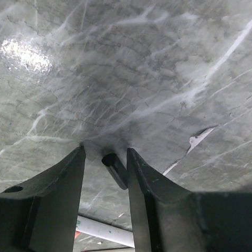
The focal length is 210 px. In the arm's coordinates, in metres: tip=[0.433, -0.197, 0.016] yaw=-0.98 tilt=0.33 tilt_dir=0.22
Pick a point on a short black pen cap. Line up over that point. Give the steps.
Short black pen cap: at (115, 170)
Going straight down, the gripper lands at: (105, 148)
Offset right in the picture: about 0.006 m
Offset up in the picture: about -0.014 m
Picture right, in the arm's axes = (cos(yaw), sin(yaw)) = (cos(-0.98), sin(-0.98)) = (0.557, -0.830)
Picture up, in the arm's axes = (-sin(yaw), cos(yaw)) = (0.830, 0.557)
Move = offset right * picture right + offset up * picture up = 0.006 * (0.557, -0.830) + (-0.014) * (0.830, 0.557) = (-0.008, -0.013) m
Goal = tip + move = (0.433, -0.197) + (-0.008, -0.013) = (0.425, -0.210) m
Distance to move = sqrt((-0.008)^2 + (-0.013)^2) = 0.015 m
Lined up already (within 0.02 m)? 0.015 < 0.02, so yes
